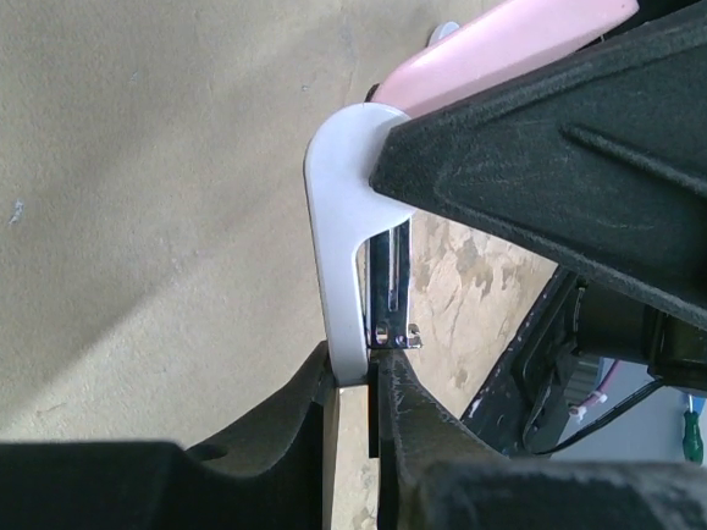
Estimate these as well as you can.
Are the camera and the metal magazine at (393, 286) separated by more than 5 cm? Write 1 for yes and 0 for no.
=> 1
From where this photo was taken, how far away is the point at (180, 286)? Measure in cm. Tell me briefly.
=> Somewhere near 19.2 cm.
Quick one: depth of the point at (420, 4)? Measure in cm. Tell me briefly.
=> Looks like 27.1 cm.
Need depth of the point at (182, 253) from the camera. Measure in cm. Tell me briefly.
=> It's about 19.2 cm away.
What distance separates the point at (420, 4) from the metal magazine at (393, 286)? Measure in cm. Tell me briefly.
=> 20.9 cm or so.
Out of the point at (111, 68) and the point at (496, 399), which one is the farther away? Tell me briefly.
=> My answer is the point at (496, 399).
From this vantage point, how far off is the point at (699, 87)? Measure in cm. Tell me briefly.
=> I'd estimate 9.0 cm.
